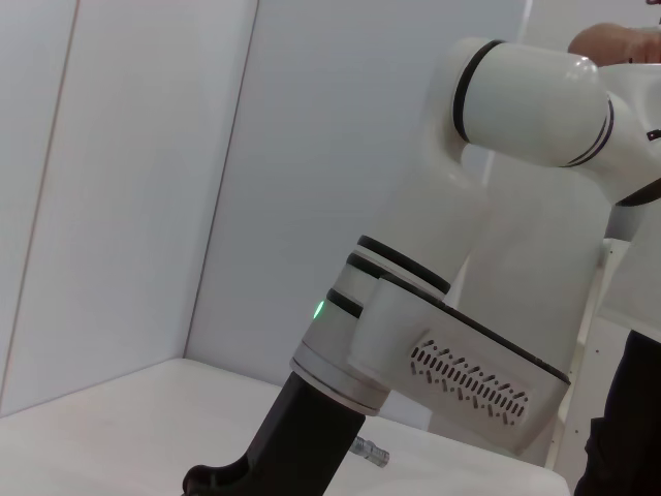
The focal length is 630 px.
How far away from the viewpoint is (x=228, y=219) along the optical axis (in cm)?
98.6

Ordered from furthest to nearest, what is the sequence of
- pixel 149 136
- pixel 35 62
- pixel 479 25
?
pixel 479 25 > pixel 149 136 > pixel 35 62

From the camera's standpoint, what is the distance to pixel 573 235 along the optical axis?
1.850 meters

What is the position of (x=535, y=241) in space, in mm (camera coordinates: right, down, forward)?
(625, -29, 1867)

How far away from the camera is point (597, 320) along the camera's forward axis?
1.813 metres

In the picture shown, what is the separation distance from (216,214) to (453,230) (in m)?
0.662

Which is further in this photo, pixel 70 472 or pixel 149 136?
pixel 149 136

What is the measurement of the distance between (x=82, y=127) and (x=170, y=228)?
248 millimetres

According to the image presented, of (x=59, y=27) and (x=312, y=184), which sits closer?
(x=59, y=27)

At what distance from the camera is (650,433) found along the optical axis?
1261mm

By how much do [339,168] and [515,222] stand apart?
107.6 centimetres

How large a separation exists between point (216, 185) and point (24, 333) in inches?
15.98

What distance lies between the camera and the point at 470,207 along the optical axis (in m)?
0.378

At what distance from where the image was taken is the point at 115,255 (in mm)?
756

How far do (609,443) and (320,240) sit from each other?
79.4 cm

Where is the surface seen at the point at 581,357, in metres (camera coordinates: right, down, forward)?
(0.750, 0.308, 1.844)

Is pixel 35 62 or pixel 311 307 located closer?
pixel 35 62

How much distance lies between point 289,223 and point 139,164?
0.272 meters

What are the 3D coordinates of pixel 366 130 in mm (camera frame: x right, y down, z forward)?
(63, -179, 934)

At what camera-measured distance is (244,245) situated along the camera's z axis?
38.63 inches

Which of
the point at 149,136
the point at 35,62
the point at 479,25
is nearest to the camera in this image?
the point at 35,62

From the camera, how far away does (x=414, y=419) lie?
0.932m

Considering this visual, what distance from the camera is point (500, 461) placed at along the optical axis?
2.795ft
